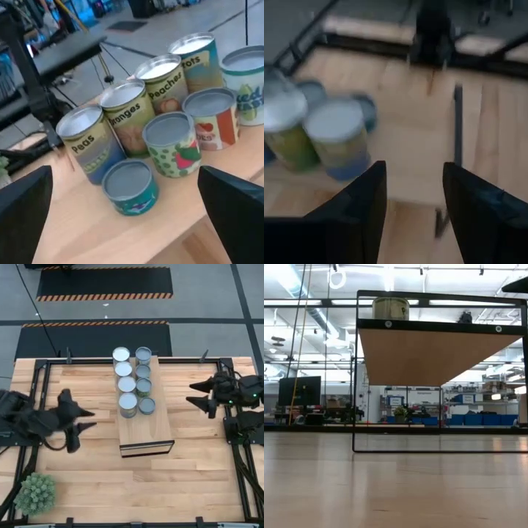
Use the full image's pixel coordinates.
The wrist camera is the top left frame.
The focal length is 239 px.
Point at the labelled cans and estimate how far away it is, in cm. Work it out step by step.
Location: (167, 132)
Endpoints: (164, 113), (178, 176)
Size in the image = √((178 - 164)² + (176 - 113)²) = 65 px
Actual size ≈ 8.4 cm
Depth = focal length × actual size / size in the image = 239 × 8.4 / 65 = 30.9 cm
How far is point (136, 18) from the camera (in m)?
5.001
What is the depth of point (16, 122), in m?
1.076
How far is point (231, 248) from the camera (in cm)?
8.5
